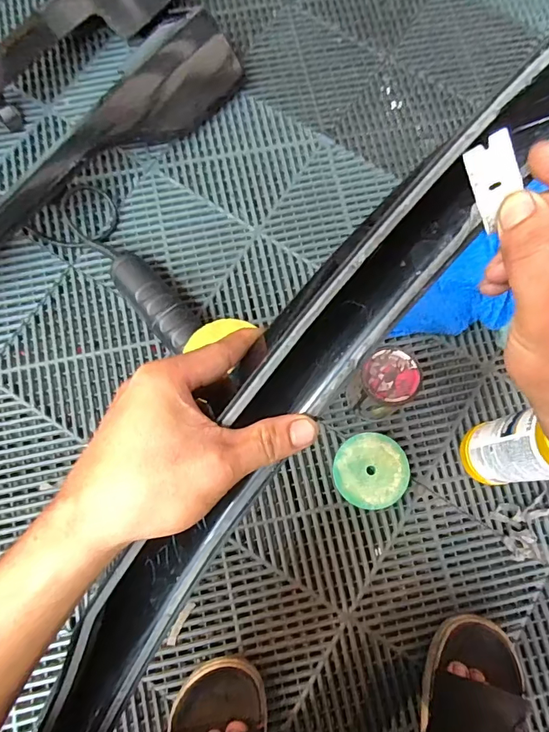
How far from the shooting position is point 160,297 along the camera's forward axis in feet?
1.994

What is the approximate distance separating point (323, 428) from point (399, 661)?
313 millimetres

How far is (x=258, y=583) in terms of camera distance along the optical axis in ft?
1.808

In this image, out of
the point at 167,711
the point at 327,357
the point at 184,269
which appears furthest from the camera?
the point at 184,269

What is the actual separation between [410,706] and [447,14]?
3.533 feet

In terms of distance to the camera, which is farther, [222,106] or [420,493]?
[222,106]

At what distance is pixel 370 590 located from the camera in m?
0.545

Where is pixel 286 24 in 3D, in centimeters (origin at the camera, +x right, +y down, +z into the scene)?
(2.2, -56.3, 82.3)

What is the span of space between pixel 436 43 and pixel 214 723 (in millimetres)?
1069

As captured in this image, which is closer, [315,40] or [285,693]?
[285,693]

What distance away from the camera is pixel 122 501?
197 mm

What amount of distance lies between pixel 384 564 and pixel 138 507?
46.1 centimetres

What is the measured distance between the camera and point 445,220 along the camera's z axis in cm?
23.5

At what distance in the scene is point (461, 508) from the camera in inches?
22.83

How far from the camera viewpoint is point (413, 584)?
21.69 inches

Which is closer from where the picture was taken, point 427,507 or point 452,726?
point 452,726

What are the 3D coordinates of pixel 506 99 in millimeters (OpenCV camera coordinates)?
(100, -113, 206)

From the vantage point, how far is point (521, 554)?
0.552m

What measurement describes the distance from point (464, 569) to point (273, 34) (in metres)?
0.894

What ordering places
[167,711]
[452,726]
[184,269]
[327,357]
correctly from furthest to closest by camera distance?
[184,269] > [167,711] > [452,726] > [327,357]

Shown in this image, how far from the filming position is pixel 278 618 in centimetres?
54.0

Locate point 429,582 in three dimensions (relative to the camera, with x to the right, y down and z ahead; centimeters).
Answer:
(20.5, 28.8, 55.1)

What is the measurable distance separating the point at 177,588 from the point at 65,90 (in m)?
0.821
